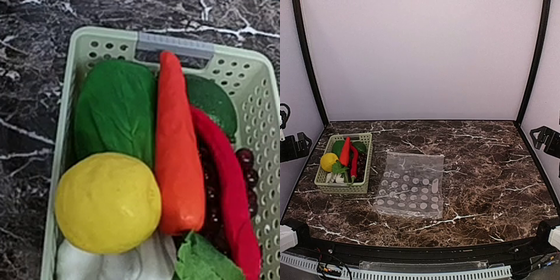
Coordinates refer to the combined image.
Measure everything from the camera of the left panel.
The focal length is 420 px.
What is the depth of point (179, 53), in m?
0.417
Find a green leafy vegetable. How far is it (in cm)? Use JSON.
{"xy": [116, 109], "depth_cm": 37.7}
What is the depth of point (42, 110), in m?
0.446
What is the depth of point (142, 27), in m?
0.535
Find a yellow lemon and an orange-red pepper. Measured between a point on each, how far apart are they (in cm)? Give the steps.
Yellow lemon: at (108, 202), depth ≈ 27.4 cm
Orange-red pepper: at (177, 146), depth ≈ 33.6 cm
Gap across the image ≈ 6.5 cm
Depth gap = 33.6 - 27.4 = 6.2 cm
Total distance = √(gap across the image² + depth gap²) = √(6.5² + 6.2²) = 9.0 cm
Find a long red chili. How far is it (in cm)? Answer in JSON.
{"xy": [231, 207], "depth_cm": 32.7}
